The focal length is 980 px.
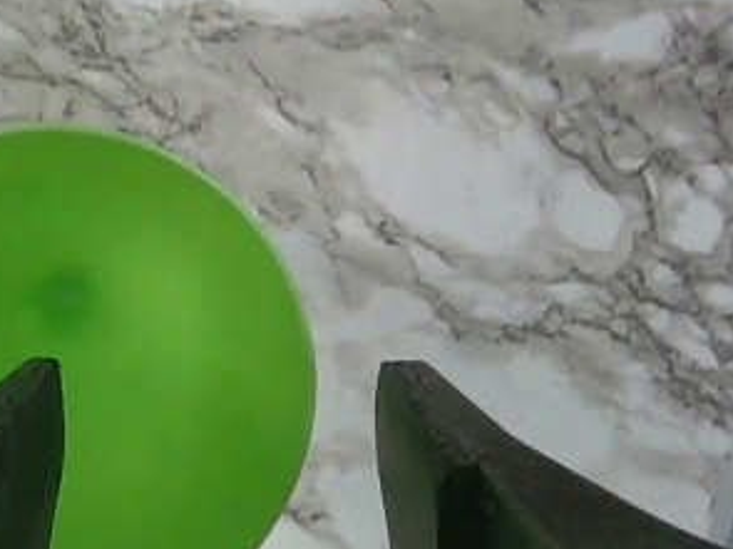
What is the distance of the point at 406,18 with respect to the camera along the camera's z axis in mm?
330

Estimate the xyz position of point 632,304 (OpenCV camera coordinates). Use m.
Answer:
(0.096, 0.011, 0.368)

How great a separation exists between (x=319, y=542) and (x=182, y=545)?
0.604ft

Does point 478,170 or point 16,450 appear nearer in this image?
point 16,450

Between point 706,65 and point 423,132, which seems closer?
point 423,132

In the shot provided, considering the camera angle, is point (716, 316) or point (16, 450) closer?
point (16, 450)

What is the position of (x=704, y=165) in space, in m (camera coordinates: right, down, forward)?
(0.123, -0.040, 0.370)

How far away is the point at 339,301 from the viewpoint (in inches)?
13.14

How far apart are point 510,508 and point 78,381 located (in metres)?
0.108

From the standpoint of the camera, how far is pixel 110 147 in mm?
151

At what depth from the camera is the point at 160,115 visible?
12.13 inches

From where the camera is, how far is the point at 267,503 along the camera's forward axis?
164 millimetres

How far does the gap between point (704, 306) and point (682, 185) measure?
47 mm

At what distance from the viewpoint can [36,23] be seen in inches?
11.55

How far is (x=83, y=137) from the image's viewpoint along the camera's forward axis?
14.8 cm

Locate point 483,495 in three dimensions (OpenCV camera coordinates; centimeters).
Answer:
(1.1, 2.1, 9.4)

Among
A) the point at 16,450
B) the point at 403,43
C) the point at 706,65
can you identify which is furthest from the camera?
the point at 706,65

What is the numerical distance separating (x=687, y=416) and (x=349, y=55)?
0.186 meters

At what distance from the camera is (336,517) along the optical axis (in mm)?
342

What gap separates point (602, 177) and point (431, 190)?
6.5 cm

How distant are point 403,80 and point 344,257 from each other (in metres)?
0.063

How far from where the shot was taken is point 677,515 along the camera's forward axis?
38.4cm

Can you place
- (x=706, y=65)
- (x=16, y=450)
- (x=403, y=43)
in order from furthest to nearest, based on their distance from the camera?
1. (x=706, y=65)
2. (x=403, y=43)
3. (x=16, y=450)
